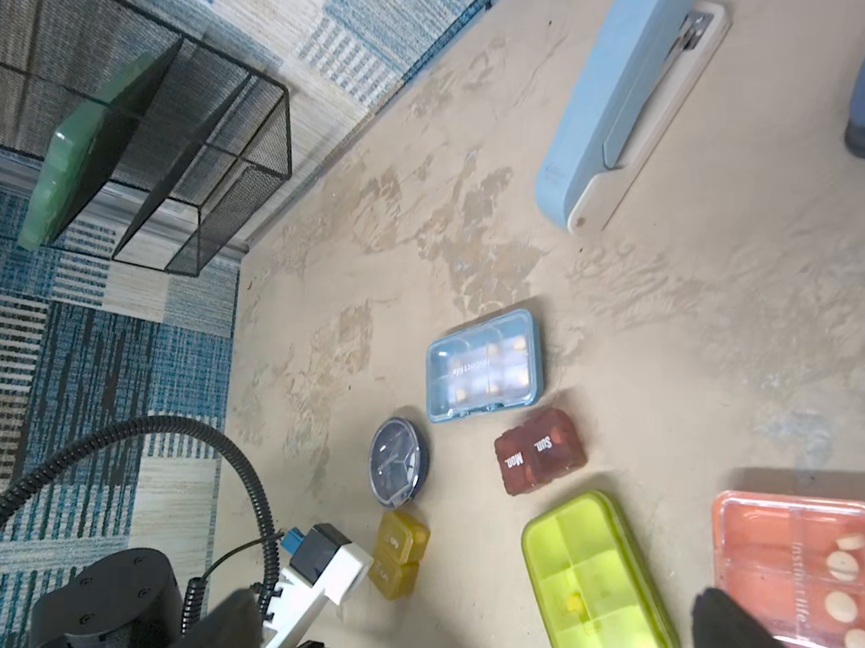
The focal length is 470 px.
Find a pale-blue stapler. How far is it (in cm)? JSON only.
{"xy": [661, 32], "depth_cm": 26.9}
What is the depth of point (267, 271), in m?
0.76
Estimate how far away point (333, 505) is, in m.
0.51
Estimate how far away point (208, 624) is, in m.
0.08
